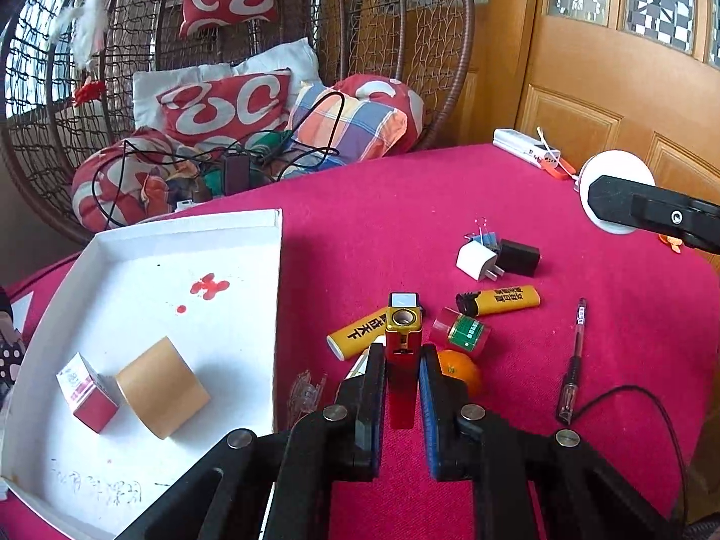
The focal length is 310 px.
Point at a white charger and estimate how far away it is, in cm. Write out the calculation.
Location: (476, 261)
Edge pixels: (469, 276), (487, 248)
Size in the image = √((487 − 469)² + (276 − 248)²) = 33 px
Actual size ≈ 3.2 cm
Distance from the camera = focal length × actual size ÷ size in the image = 310 × 3.2 ÷ 33 = 30.1 cm
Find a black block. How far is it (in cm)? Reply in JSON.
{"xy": [519, 257], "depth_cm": 29.3}
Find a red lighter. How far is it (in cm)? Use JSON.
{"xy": [402, 353], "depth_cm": 10.6}
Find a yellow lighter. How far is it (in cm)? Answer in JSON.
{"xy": [356, 336], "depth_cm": 22.0}
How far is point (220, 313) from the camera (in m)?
0.231
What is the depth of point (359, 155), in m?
0.513
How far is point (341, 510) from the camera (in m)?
0.139
